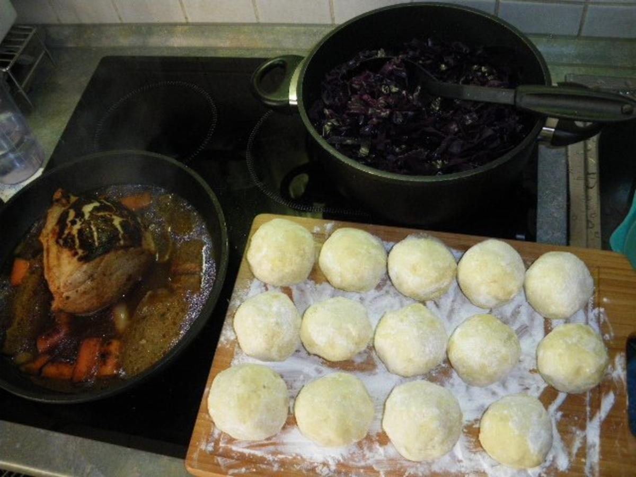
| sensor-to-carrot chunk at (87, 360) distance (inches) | 34.0 |
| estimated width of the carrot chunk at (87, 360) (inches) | 0.9 |
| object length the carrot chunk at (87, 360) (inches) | 1.9 |
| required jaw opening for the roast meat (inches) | 4.7 |
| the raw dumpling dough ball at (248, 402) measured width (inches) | 2.8 |
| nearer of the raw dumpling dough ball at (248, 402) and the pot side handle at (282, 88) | raw dumpling dough ball |
